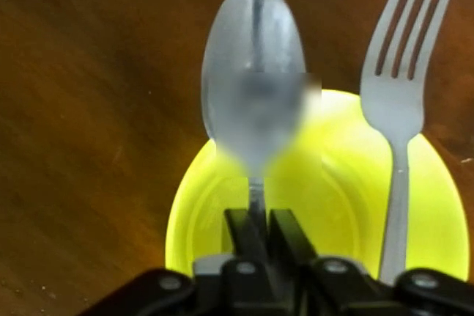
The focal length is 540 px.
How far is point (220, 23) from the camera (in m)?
0.17
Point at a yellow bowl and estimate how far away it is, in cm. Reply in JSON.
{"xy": [327, 179], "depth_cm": 24.9}
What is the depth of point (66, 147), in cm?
22.6
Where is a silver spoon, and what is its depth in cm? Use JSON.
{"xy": [252, 61], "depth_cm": 16.5}
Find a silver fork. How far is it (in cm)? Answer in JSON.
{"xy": [392, 88], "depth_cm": 20.5}
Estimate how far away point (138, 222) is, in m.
0.23
